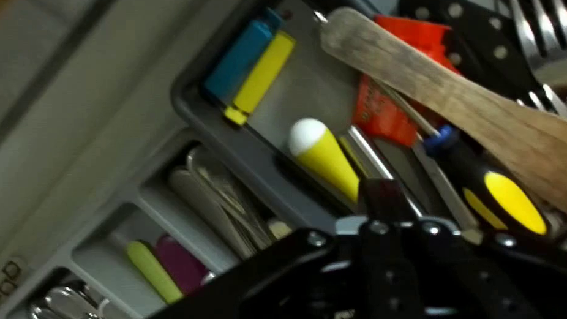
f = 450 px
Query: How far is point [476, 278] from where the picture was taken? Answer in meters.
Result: 0.096 m
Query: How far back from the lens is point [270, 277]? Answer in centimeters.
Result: 10.5 cm
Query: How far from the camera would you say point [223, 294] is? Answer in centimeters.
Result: 9.9 cm
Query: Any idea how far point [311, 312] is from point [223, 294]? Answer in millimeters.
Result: 35 mm
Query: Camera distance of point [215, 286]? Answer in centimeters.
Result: 10.2 cm
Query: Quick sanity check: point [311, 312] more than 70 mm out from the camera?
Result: yes
